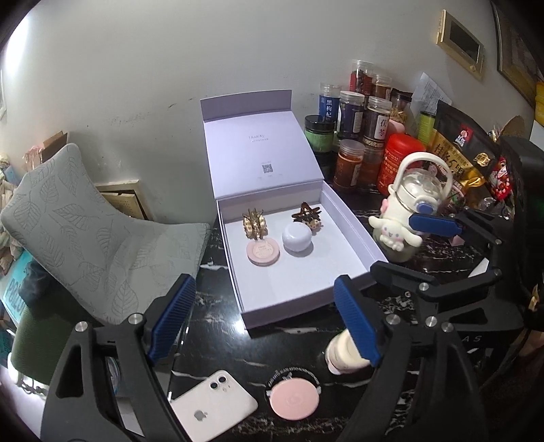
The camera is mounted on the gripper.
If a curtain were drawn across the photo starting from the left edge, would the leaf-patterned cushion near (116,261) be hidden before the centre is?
yes
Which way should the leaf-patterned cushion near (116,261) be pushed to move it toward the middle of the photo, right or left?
right
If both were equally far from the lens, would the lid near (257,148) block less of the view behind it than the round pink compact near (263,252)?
no
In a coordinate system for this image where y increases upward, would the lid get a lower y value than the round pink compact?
no
